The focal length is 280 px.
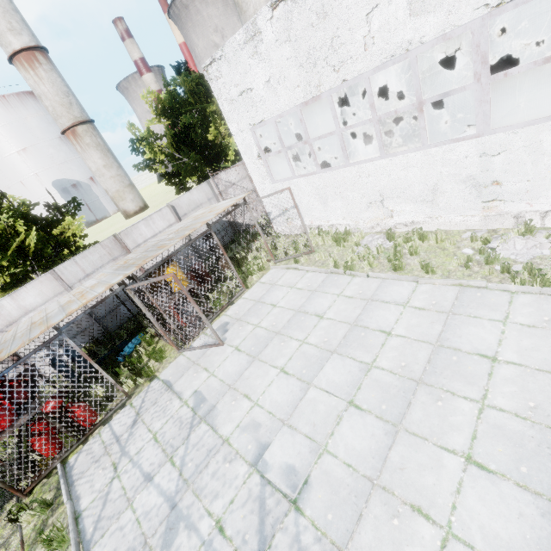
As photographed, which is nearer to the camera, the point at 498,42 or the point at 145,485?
the point at 145,485

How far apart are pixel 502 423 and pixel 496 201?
6.17 meters

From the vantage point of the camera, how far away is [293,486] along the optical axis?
4723 mm

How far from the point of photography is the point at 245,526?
458 centimetres

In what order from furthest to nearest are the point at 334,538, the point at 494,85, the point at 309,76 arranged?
the point at 494,85 → the point at 309,76 → the point at 334,538

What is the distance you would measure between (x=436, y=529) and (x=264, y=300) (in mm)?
7316

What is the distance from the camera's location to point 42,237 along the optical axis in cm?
1158

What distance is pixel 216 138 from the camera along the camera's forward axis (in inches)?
661

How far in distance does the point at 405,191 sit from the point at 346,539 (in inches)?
356

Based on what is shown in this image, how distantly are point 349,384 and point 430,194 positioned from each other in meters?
6.57

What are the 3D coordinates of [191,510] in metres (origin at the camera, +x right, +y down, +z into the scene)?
(-1.56, 4.38, 5.12)

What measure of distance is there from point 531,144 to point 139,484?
11.9 metres

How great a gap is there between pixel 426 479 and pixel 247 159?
1271 cm

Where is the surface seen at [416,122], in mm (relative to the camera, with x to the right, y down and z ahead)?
(6251, -6786, 12234)

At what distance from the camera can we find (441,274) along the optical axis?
7.54 m

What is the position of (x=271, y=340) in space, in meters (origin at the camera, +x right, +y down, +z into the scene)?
(-0.11, 1.91, 8.11)

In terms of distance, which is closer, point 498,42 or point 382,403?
point 382,403

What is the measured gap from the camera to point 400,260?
345 inches

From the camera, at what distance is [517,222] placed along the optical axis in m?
7.74

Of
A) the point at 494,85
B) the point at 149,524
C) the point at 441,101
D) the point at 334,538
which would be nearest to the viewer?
the point at 334,538

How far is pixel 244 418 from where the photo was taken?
630 centimetres

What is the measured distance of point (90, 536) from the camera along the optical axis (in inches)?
216

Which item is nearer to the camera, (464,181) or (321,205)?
(464,181)
